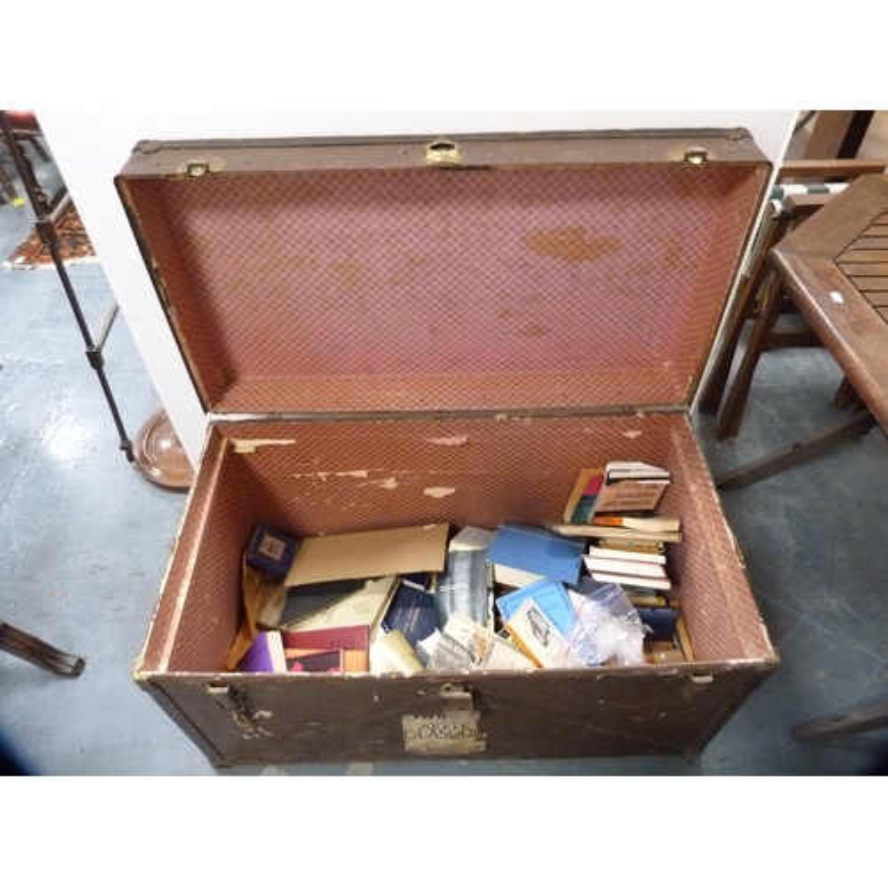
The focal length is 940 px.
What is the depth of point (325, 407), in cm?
137.0
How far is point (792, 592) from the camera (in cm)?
161.0
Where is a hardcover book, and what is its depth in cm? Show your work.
Pixel: (356, 608)
Edge pixels: (288, 627), (396, 586)
Apparent span = sqrt((396 - 288)^2 + (627 - 586)^2) = 116 px
True span ≈ 18.1 cm
Depth = focal length * true span / apparent span = 940 * 18.1 / 116 = 146.7 cm
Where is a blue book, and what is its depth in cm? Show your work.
Pixel: (537, 551)
Edge pixels: (492, 542), (581, 562)
Apparent span = sqrt((581 - 492)^2 + (562 - 542)^2) = 91 px
True span ≈ 14.4 cm
Depth = focal length * true span / apparent span = 940 * 14.4 / 91 = 148.7 cm
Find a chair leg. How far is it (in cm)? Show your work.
Pixel: (739, 318)
Edge pixels: (704, 412), (780, 219)
Apparent span = sqrt((780 - 704)^2 + (412 - 219)^2) = 207 px
True span ≈ 38.3 cm
Depth = focal length * true span / apparent span = 940 * 38.3 / 207 = 173.9 cm
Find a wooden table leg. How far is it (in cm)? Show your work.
Pixel: (798, 451)
Edge pixels: (718, 487), (874, 418)
Apparent span = sqrt((874 - 718)^2 + (487 - 418)^2) = 171 px
True span ≈ 29.3 cm
Depth = focal length * true span / apparent span = 940 * 29.3 / 171 = 161.1 cm
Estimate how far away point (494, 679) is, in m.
1.135
